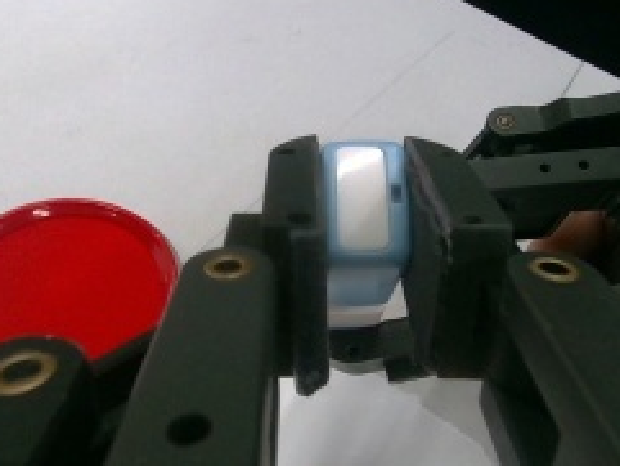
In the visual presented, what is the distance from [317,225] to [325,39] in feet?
0.99

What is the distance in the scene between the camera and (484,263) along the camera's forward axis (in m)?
0.08

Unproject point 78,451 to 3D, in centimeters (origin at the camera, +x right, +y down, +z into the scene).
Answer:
(-2.5, 2.4, 6.1)

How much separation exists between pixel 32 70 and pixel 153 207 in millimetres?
104

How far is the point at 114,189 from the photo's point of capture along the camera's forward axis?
24.2cm

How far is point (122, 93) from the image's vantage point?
28.2cm

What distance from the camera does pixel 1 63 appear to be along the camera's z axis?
275mm

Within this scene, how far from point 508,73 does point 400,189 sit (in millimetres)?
329

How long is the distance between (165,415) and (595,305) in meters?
0.05

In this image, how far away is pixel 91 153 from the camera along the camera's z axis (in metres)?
0.25

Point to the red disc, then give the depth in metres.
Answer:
[60, 276], 0.196 metres

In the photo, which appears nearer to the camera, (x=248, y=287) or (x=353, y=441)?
(x=248, y=287)

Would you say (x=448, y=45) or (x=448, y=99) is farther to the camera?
(x=448, y=45)

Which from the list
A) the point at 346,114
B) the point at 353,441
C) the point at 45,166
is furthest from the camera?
the point at 346,114

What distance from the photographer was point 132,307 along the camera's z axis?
0.19 meters

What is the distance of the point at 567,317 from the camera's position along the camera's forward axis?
68mm

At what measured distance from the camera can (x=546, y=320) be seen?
0.221 feet

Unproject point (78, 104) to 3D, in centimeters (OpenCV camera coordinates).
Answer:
(-11.1, -6.2, 27.1)
